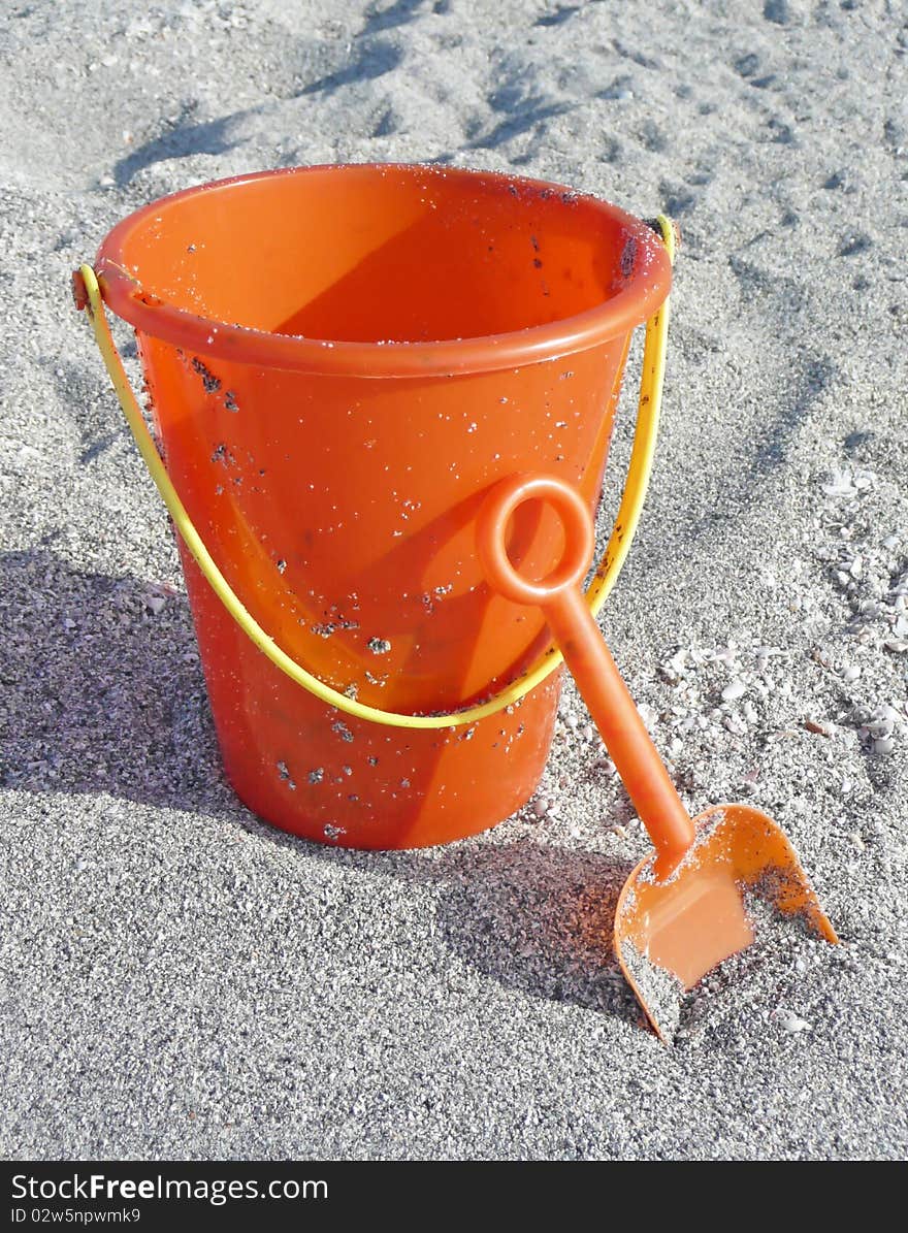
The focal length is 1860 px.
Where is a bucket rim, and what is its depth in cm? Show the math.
Location: (386, 354)
Opposite edges: (105, 299), (662, 299)
Size in pixels = 662 − 105 = 557 px
Actual size ≈ 16.1 cm
Distance = focal length × actual size / size in pixels = 1860 × 16.1 / 557 = 53.8 cm
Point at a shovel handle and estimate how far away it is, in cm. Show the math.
Location: (587, 652)
Opposite edges: (510, 479), (676, 864)
Size in pixels = √((676 − 510)² + (864 − 479)²) = 419 px
Actual size ≈ 13.5 cm
Distance = focal length × actual size / size in pixels = 1860 × 13.5 / 419 = 59.9 cm
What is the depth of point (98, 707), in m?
0.708
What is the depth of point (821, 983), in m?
0.596
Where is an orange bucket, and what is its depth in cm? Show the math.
Location: (377, 461)
Opposite edges: (366, 846), (382, 165)
Size in pixels = √((382 − 366)² + (846 − 165)²) = 681 px
Actual size ≈ 22.1 cm
Distance = focal length × actual size / size in pixels = 1860 × 22.1 / 681 = 60.4 cm
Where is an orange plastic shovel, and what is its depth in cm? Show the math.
Location: (689, 849)
Opposite edges: (512, 480), (724, 959)
Size in pixels = √((724 − 512)² + (959 − 480)²) = 524 px
Actual size ≈ 17.1 cm
Distance = focal length × actual size / size in pixels = 1860 × 17.1 / 524 = 60.7 cm
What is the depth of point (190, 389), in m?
0.566
